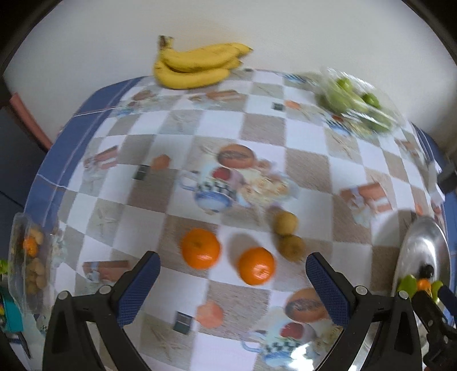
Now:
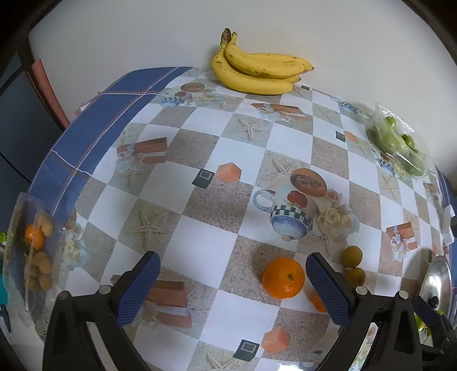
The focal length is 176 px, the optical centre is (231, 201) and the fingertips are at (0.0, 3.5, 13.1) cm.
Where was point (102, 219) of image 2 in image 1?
[75, 221]
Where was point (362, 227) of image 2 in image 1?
[303, 192]
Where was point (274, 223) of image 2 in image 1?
[198, 199]
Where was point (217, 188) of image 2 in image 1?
[151, 177]
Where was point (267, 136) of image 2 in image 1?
[197, 124]
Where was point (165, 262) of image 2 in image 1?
[115, 245]
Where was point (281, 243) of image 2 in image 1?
[205, 217]
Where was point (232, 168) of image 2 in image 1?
[163, 158]
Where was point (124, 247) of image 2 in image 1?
[90, 238]
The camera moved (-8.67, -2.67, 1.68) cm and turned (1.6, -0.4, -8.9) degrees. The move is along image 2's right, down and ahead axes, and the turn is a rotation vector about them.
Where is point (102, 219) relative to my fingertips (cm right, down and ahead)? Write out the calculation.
Match in image 1: (75, 221)
Lens distortion: too large to triangulate
Estimated depth ~ 18.8 cm
Right of the camera ~ -17.3 cm
Down from the camera ~ 2.5 cm
Offset = (right, down, depth) - fingertips = (-17.3, 2.5, 18.8) - (0.0, 3.5, 13.1) = (-17.3, -1.0, 5.7) cm
Is that point where the fingertips would close? no
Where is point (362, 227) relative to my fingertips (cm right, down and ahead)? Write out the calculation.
Match in image 1: (303, 192)
Lens distortion: too large to triangulate
Estimated depth ~ 18.7 cm
Right of the camera ~ 17.6 cm
Down from the camera ~ 3.6 cm
Offset = (right, down, depth) - fingertips = (17.6, 3.6, 18.7) - (0.0, 3.5, 13.1) = (17.6, 0.1, 5.6) cm
Is that point where the fingertips would close? no
